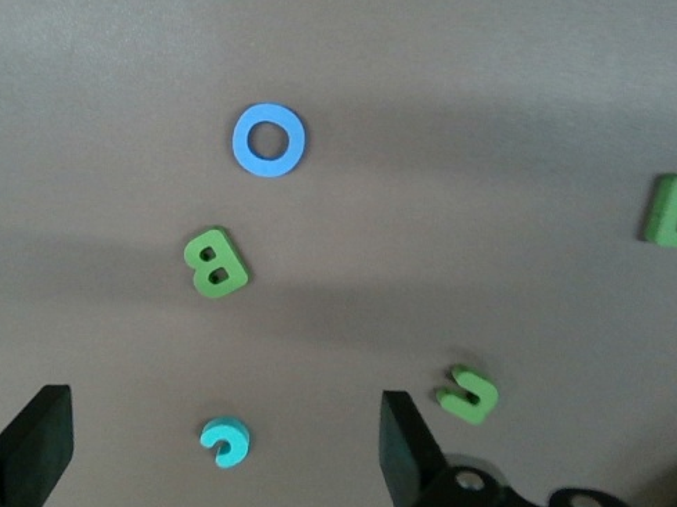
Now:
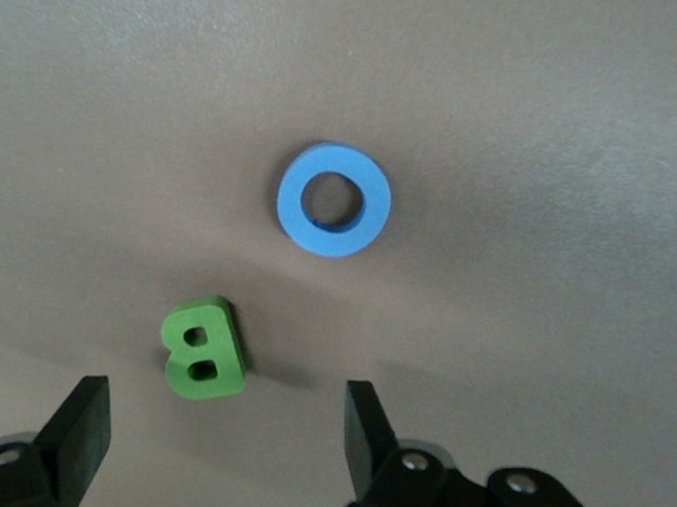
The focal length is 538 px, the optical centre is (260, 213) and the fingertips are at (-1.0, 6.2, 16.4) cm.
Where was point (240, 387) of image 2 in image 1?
[245, 280]
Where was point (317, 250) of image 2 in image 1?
[267, 173]
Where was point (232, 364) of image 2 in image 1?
[236, 267]
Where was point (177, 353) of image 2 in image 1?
[199, 269]
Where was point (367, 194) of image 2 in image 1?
[288, 130]
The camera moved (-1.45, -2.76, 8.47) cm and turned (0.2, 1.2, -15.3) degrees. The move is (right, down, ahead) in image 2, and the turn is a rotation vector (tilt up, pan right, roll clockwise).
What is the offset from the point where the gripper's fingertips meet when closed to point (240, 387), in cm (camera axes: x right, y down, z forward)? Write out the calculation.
Match in image 1: (245, 280)
Lens distortion: small
Corrected for the turn = (245, 280) rotated by (-0.2, -1.2, 15.3) degrees = (216, 274)
Shift in y = 274 − 387 = -113 px
Pixels from centre = 274 − 213 = 61 px
Depth = (focal length × move down − pixels from centre × move ahead) ÷ shift = (538 × (-2.76) − 61 × 8.47) ÷ (-113) = (-1484.88 − 516.67) ÷ (-113) = -2001.55 ÷ (-113) = 17.7 cm
Right of the camera = (x − centre x) × depth ÷ focal length = (240 − 260) × 17.7 ÷ 538 = -0.7 cm
Down from the camera = (y − centre y) × depth ÷ focal length = (387 − 213) × 17.7 ÷ 538 = 5.7 cm
Offset = (right, down, depth) − fingertips = (-0.7, 5.7, 17.7) − (-1.0, 6.2, 16.4) = (0.3, -0.5, 1.3) cm
Would the fingertips close on that exact spot? maybe
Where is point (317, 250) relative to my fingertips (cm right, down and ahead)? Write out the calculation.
Match in image 1: (267, 173)
Lens distortion: small
Corrected for the turn = (267, 173) rotated by (-0.2, -1.2, 15.3) degrees = (266, 177)
Shift in y = 177 − 250 = -73 px
Pixels from centre = 177 − 213 = -36 px
Depth = (focal length × move down − pixels from centre × move ahead) ÷ shift = (538 × (-2.76) − (-36) × 8.47) ÷ (-73) = (-1484.88 − (-304.92)) ÷ (-73) = -1179.96 ÷ (-73) = 16.2 cm
Right of the camera = (x − centre x) × depth ÷ focal length = (317 − 260) × 16.2 ÷ 538 = 1.7 cm
Down from the camera = (y − centre y) × depth ÷ focal length = (250 − 213) × 16.2 ÷ 538 = 1.1 cm
Offset = (right, down, depth) − fingertips = (1.7, 1.1, 16.2) − (-1.0, 6.2, 16.4) = (2.7, -5.1, -0.2) cm
Would the fingertips close on that exact spot? no
